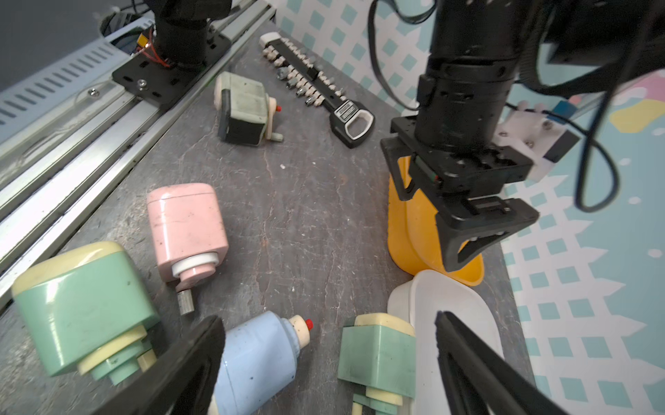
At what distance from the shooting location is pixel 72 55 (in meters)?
0.291

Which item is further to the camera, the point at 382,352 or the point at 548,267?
the point at 548,267

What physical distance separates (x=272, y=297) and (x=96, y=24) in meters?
0.427

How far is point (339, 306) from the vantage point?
1.026 ft

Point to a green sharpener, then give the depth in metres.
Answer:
[374,356], 0.227 metres

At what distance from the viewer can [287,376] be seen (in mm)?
179

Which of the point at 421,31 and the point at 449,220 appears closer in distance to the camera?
the point at 449,220

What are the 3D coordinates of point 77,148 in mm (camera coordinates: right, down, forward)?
(-273, -53, 253)

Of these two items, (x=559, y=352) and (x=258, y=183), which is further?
(x=559, y=352)

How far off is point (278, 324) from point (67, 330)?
12.8cm

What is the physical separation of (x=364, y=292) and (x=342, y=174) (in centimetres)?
19.0

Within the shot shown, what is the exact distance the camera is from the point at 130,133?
28.3 cm

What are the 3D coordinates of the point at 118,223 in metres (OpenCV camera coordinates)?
(-0.215, 0.022, 0.239)

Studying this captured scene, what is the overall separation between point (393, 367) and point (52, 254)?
33.3cm

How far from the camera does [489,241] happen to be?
0.614ft

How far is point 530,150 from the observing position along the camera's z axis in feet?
0.673

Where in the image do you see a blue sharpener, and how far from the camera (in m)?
(259, 359), 0.169 m

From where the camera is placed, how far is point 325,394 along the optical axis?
0.261m

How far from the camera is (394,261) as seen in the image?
38.2 cm
